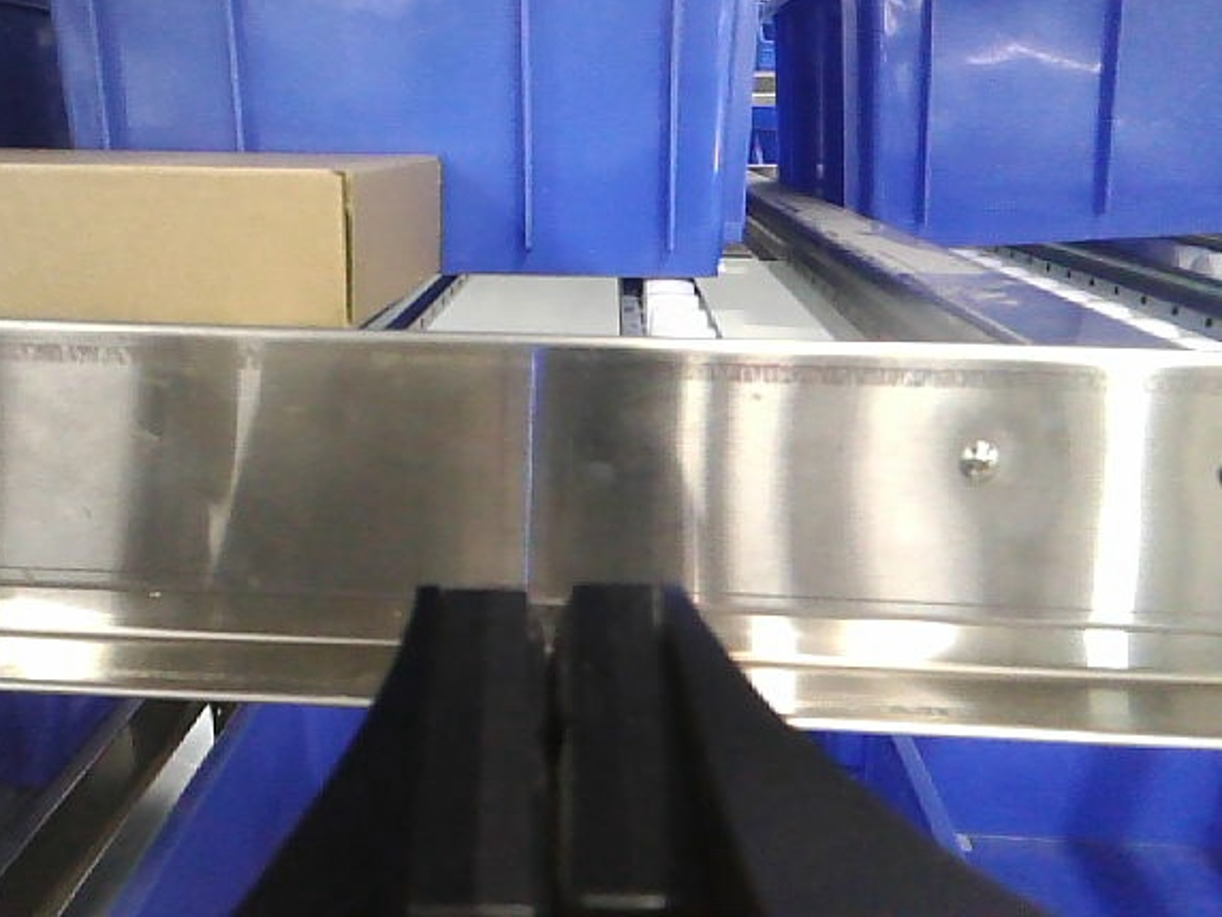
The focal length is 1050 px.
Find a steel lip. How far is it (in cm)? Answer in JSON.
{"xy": [539, 471], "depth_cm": 25.2}
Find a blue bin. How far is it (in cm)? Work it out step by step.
Location: (400, 71)
Edge pixels: (63, 84), (750, 84)
Apparent span = 750 − 63 = 687 px
Actual span ≈ 30.1 cm
Distance = focal length × actual span ÷ apparent span = 1050 × 30.1 ÷ 687 = 46.0 cm
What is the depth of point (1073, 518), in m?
0.24
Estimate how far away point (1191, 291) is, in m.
0.61
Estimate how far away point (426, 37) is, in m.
0.45
